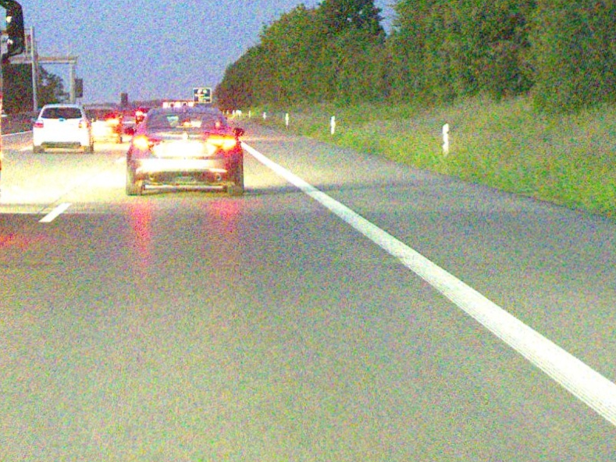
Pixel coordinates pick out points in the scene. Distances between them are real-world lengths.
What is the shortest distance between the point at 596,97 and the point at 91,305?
166 ft

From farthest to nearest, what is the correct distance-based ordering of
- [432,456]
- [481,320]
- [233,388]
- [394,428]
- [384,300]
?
[384,300] → [481,320] → [233,388] → [394,428] → [432,456]

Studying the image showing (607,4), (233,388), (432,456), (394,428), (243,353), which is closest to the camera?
(432,456)

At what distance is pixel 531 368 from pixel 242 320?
355cm

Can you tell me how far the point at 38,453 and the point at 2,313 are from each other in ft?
24.2

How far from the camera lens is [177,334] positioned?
17.3 metres

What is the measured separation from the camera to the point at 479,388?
561 inches

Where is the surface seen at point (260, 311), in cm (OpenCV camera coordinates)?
(-34, 57, 1907)

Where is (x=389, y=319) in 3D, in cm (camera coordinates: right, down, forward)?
(56, 60, 1840)

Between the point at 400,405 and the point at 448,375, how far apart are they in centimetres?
157

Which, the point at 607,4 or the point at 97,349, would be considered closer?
the point at 97,349

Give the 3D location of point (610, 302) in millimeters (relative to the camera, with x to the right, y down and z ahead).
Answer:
(2249, 527, 19999)

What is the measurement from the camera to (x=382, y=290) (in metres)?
20.9

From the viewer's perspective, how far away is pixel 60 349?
53.0 feet

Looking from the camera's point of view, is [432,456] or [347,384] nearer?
[432,456]

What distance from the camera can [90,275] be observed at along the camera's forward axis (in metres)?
22.6

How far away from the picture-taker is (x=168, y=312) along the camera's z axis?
19003mm

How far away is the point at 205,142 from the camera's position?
40.6 meters

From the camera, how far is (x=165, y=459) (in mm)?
11262

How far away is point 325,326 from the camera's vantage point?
58.7ft

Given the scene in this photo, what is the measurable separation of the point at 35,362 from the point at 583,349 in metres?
3.35

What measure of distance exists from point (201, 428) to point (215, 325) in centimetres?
571

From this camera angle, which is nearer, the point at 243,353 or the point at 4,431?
the point at 4,431
